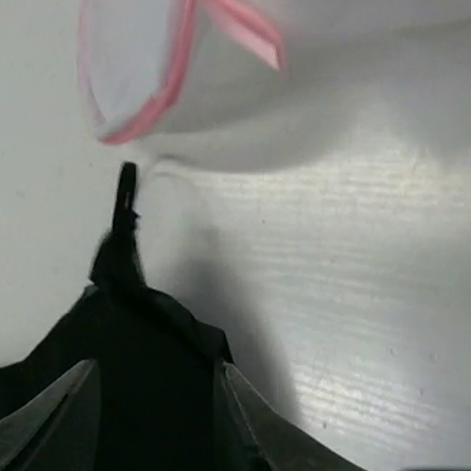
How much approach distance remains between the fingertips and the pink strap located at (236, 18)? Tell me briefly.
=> 17.7 cm.
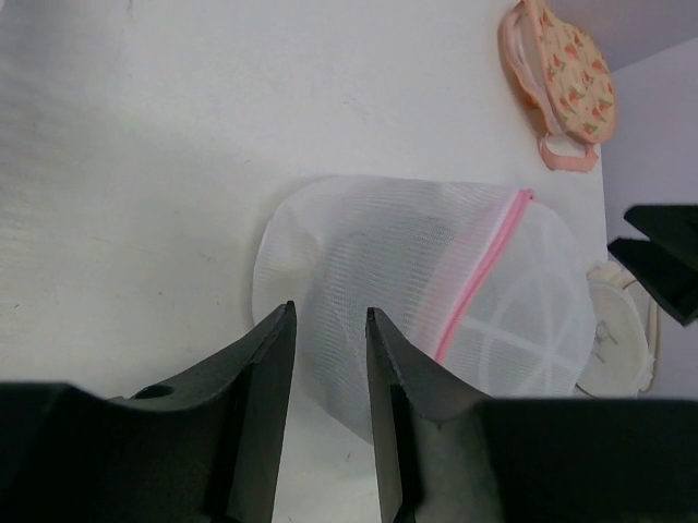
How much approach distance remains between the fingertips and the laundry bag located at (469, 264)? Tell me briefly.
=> 2.9 cm.
